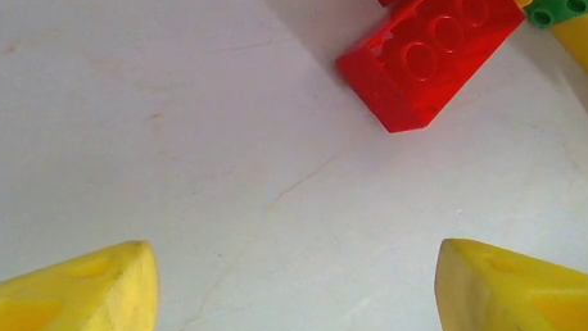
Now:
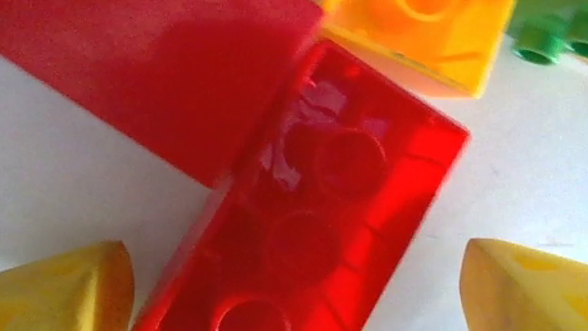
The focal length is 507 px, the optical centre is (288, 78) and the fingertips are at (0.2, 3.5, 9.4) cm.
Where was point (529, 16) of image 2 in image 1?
out of view
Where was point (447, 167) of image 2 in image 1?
[511, 29]
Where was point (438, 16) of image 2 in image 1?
out of view
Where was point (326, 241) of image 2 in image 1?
[457, 35]
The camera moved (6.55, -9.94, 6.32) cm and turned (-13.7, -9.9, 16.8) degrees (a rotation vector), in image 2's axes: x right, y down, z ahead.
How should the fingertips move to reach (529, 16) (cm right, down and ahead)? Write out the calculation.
Match in image 1: out of view, so can't triangulate
Estimated depth ≈ 10.2 cm
Right of the camera = (x - centre x) · depth / focal length = (529 - 288) · 10.2 / 507 = 4.8 cm
Down from the camera = (y - centre y) · depth / focal length = (16 - 78) · 10.2 / 507 = -1.2 cm
From the fingertips = (right, down, depth) - fingertips = (4.8, -1.2, 10.2) - (0.2, 3.5, 9.4) = (4.6, -4.7, 0.8) cm
Would the fingertips close on that exact spot? no
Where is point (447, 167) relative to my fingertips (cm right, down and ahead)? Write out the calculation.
Match in image 1: (511, 29)
Lens distortion: small
Without the rotation = (511, 29) rotated by (13.7, 9.9, -16.8) degrees = (598, -199)
Parallax in y = -199 - 167 = -366 px
Pixels from centre = -199 - 78 = -277 px
Depth = (focal length · move down - pixels from centre · move ahead) / parallax = (507 · (-9.94) - (-277) · 6.32) / (-366) = (-5039.58 - (-1750.64)) / (-366) = -3288.94 / (-366) = 9.0 cm
Right of the camera = (x - centre x) · depth / focal length = (447 - 288) · 9.0 / 507 = 2.8 cm
Down from the camera = (y - centre y) · depth / focal length = (167 - 78) · 9.0 / 507 = 1.6 cm
From the fingertips = (right, down, depth) - fingertips = (2.8, 1.6, 9.0) - (0.2, 3.5, 9.4) = (2.6, -1.9, -0.4) cm
Would the fingertips close on that exact spot? no
